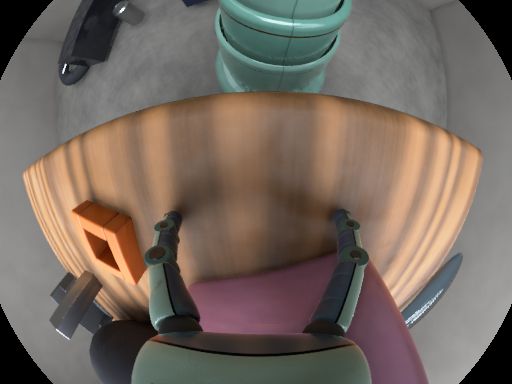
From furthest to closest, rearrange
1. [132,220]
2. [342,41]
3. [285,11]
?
[342,41]
[285,11]
[132,220]

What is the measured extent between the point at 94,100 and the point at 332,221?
1.520 metres

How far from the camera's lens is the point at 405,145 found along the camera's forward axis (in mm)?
71

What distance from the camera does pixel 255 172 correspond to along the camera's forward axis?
8.2cm

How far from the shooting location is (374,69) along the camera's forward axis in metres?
0.610

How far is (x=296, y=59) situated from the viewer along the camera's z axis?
26.2 cm

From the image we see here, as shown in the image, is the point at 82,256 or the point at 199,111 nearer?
the point at 199,111

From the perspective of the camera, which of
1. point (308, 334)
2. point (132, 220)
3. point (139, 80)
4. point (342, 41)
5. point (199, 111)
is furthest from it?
point (139, 80)

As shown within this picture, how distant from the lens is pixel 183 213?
9.3 cm

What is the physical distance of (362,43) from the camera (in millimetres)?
549

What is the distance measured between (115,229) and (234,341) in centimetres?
10.3

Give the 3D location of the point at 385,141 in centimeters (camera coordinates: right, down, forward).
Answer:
(7.2, -2.8, 7.2)

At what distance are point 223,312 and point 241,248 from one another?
0.143 ft

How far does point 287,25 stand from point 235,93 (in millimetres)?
213

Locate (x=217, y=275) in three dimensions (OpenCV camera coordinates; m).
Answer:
(-0.029, 0.064, 0.115)

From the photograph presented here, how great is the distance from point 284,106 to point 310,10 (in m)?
0.229

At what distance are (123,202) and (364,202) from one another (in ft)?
0.521

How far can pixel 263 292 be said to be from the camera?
0.091 metres

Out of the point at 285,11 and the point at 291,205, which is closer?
the point at 291,205

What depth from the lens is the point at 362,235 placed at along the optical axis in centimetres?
9.7

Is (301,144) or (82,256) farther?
(82,256)

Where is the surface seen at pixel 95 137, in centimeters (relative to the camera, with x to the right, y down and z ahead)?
(-11.1, -3.8, 7.4)

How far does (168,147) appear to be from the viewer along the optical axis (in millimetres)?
78
